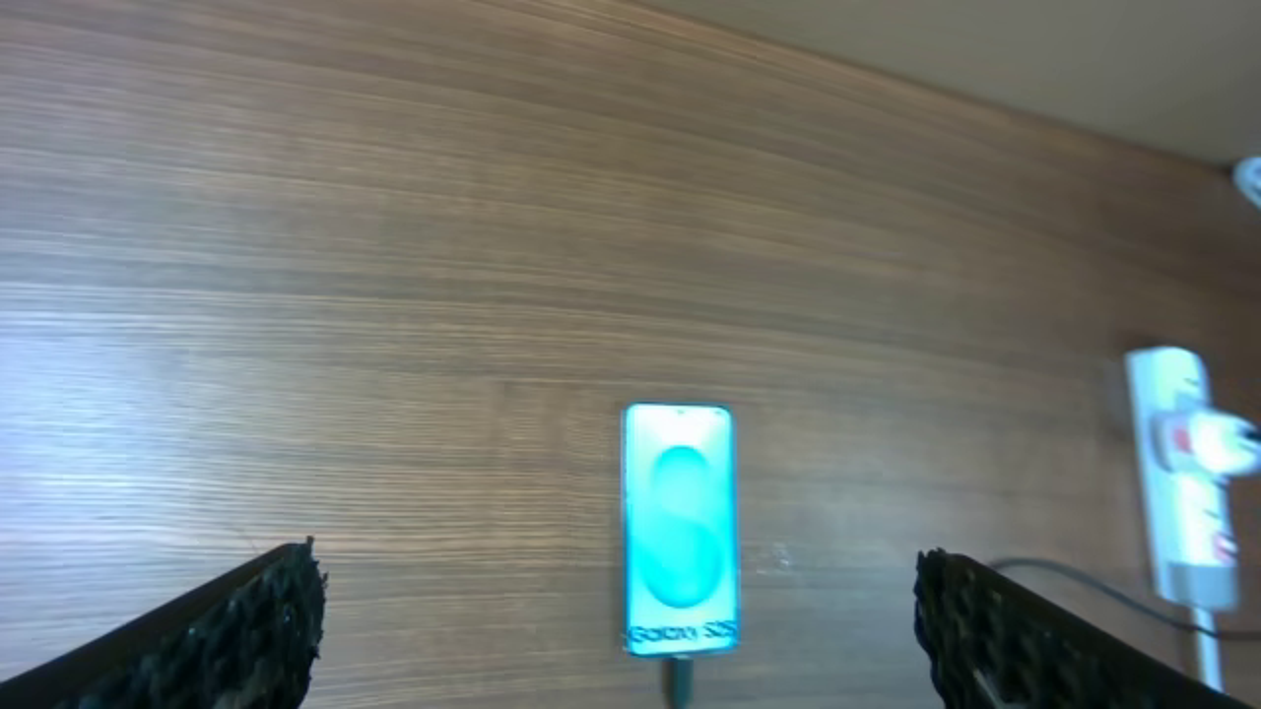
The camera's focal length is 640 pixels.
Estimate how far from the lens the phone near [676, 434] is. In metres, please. About 0.393 metres from the camera.
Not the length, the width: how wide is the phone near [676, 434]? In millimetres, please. My estimate is 69 millimetres.
